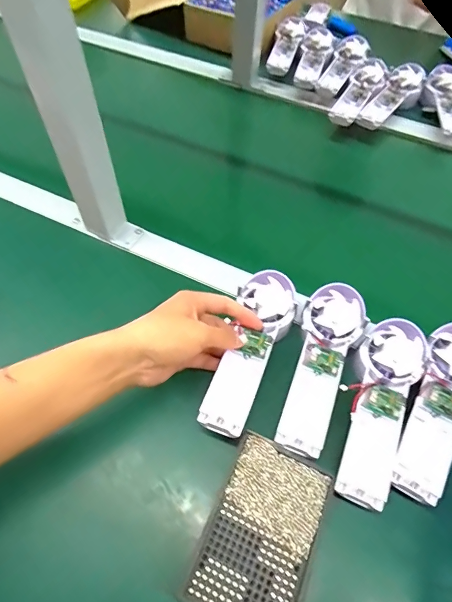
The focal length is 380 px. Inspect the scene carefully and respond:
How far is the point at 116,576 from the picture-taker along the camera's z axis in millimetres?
374

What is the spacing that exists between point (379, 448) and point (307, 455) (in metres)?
0.07

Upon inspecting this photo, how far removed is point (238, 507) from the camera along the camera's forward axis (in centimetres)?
32.8

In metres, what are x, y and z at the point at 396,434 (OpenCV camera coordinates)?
(0.160, 0.126, 0.360)

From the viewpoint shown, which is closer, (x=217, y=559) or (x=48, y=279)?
(x=217, y=559)

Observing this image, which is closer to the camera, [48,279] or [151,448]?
[151,448]

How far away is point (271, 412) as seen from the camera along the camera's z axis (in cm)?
35.7

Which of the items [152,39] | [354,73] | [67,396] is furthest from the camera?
[152,39]

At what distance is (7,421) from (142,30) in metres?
0.92

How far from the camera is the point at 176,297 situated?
14.39 inches

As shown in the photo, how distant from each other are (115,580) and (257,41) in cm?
80.1

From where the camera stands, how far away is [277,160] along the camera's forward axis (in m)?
0.90

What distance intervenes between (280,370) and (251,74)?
0.59 meters

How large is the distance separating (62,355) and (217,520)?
0.623ft

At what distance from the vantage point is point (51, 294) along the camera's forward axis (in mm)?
518

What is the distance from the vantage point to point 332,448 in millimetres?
345

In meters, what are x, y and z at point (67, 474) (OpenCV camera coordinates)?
(-0.164, 0.180, 0.396)

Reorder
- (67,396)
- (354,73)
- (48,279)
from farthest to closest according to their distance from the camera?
(354,73), (48,279), (67,396)

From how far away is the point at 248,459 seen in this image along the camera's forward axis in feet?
1.13

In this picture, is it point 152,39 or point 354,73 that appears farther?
point 152,39

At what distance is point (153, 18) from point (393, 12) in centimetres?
56.4

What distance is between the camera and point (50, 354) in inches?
11.98

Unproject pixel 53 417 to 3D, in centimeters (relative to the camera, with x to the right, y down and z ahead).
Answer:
(-13.5, 9.1, 29.9)
